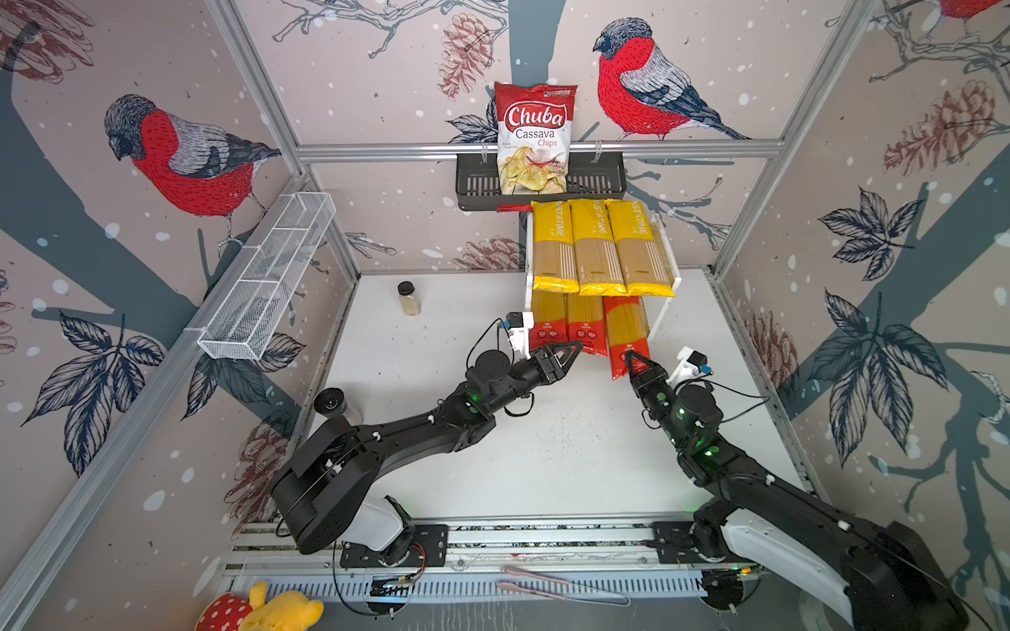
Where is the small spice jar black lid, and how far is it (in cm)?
(411, 304), 108.9 cm
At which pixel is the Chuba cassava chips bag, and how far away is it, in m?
(527, 167), 0.890 m
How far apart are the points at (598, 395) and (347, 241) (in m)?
0.873
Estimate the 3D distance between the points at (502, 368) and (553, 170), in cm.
50.7
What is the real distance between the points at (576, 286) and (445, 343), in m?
0.476
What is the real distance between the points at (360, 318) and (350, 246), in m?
0.241
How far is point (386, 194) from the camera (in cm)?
106.2
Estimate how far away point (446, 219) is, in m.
1.125
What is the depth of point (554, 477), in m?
0.840
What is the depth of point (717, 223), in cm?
114.9
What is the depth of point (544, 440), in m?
0.885
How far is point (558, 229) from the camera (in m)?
0.823
